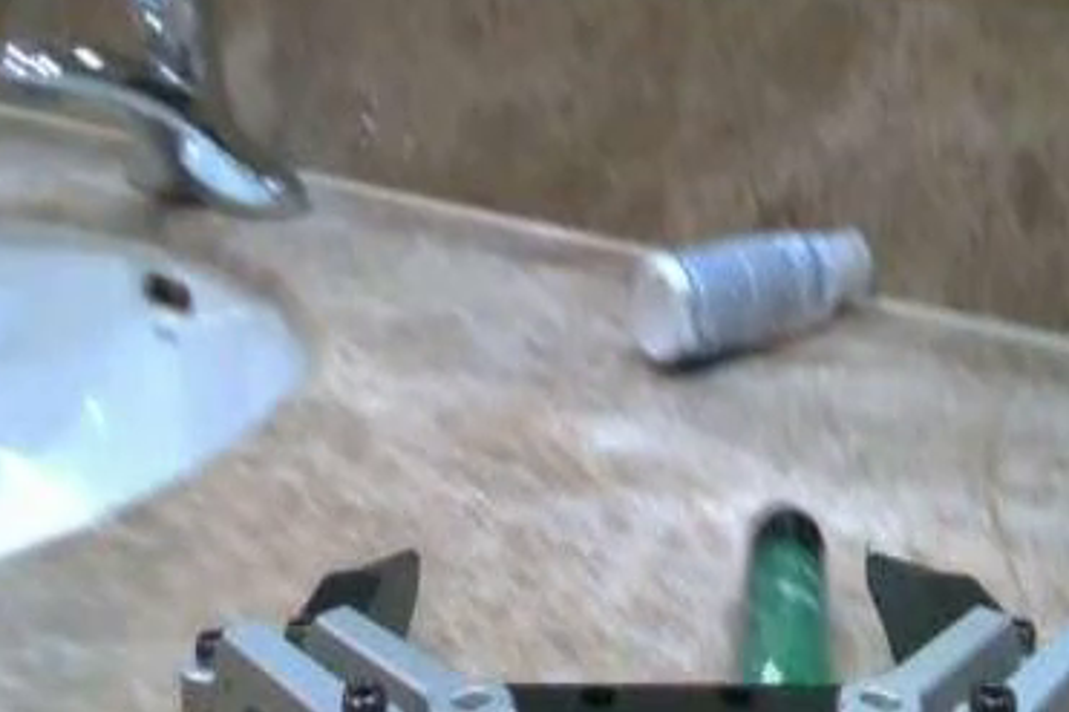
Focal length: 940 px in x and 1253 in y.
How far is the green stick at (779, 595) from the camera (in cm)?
26.9
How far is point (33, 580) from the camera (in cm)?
29.0
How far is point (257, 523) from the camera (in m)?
0.318
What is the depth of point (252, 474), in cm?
34.4
